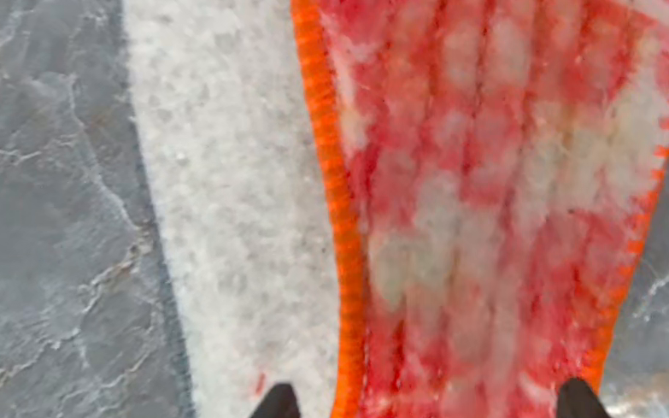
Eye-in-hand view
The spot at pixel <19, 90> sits 0.16 meters from the camera.
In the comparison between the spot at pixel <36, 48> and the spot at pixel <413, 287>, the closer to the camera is the spot at pixel <413, 287>.
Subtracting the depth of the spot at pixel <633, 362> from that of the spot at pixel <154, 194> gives 0.03 meters.
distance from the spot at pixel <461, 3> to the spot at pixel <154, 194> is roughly 0.08 meters
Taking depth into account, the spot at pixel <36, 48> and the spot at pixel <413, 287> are 0.11 meters apart.
